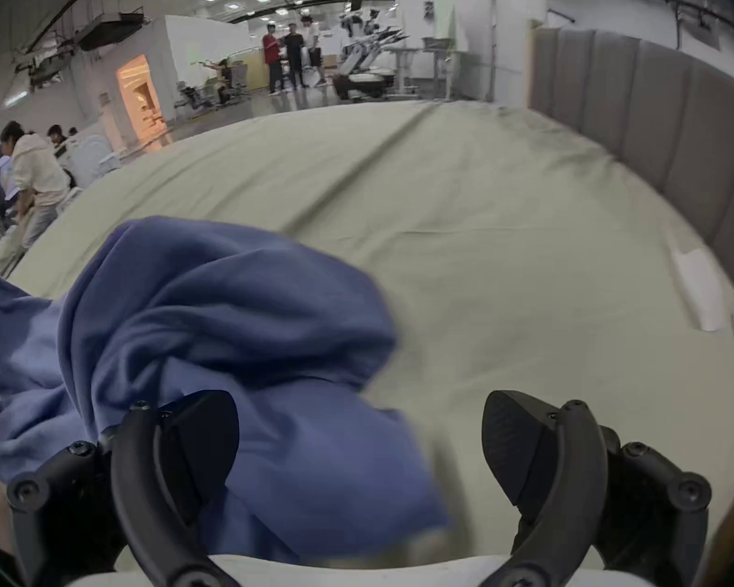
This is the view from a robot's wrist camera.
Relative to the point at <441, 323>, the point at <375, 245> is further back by 5.6 centimeters.
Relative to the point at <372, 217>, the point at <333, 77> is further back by 257.2 centimeters.
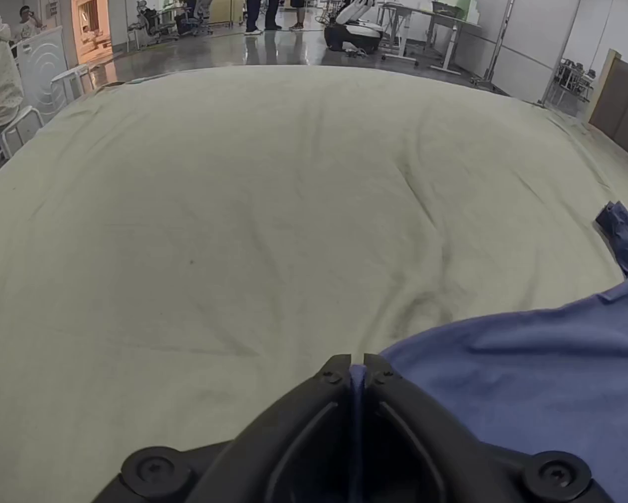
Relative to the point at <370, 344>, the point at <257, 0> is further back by 362.5 centimeters.
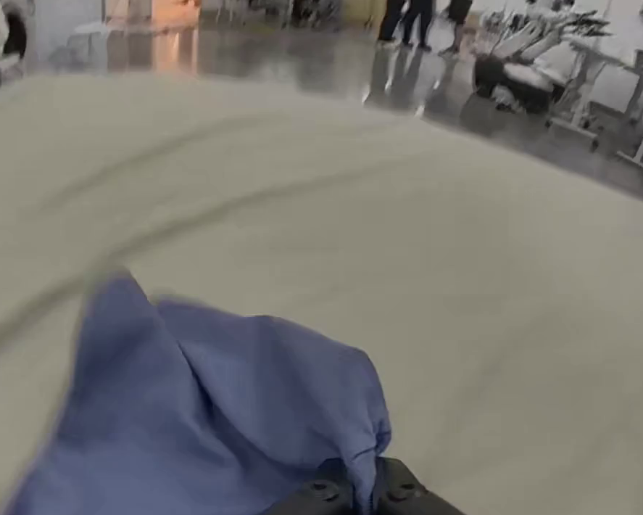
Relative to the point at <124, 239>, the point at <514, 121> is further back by 254.8 centimeters.
